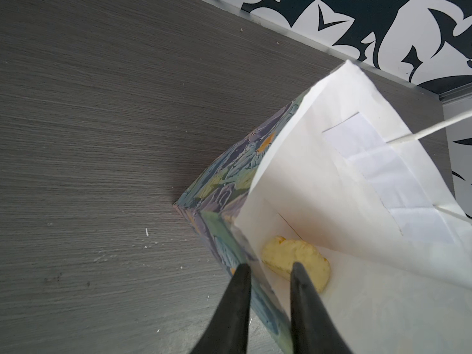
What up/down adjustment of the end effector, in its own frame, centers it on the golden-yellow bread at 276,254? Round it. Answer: down 5 inches
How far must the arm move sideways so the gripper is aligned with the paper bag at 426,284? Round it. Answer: right 6 inches
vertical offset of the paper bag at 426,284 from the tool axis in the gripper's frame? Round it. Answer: down 4 inches
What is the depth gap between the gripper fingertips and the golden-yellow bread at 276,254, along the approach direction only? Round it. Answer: 5 inches
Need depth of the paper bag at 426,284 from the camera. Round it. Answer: 7 inches
